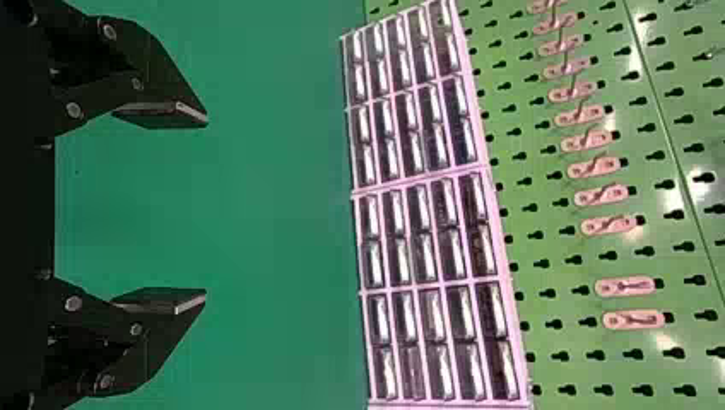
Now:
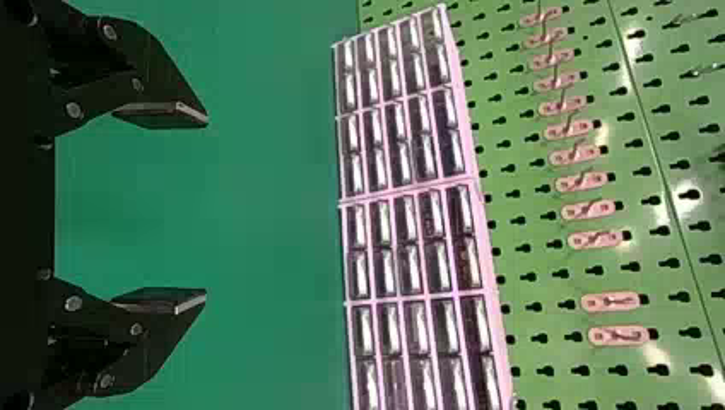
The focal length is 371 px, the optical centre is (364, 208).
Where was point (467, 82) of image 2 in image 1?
[476, 71]
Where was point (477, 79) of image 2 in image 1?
[486, 67]
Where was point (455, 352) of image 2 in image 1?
[471, 338]
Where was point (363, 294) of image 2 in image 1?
[378, 283]
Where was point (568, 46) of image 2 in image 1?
[578, 32]
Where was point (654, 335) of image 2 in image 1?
[669, 319]
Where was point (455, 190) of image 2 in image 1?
[468, 178]
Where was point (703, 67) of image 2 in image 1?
[717, 48]
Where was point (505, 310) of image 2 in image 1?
[519, 296]
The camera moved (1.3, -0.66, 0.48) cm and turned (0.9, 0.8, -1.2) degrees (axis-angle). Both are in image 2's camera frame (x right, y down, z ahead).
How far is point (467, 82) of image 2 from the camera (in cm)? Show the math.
Match in image 1: (476, 71)
Lens distortion: small
Corrected for the turn = (476, 71) rotated by (-0.9, -0.8, 1.2) degrees = (473, 80)
Parallax in x = 473 - 467 = 6 px, too small to triangulate
Depth ≈ 75.7 cm
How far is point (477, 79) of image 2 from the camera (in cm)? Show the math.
Match in image 1: (486, 67)
Lens distortion: small
Corrected for the turn = (486, 67) rotated by (-0.9, -0.8, 1.2) degrees = (482, 77)
Parallax in x = 482 - 477 = 5 px, too small to triangulate
Depth ≈ 74.8 cm
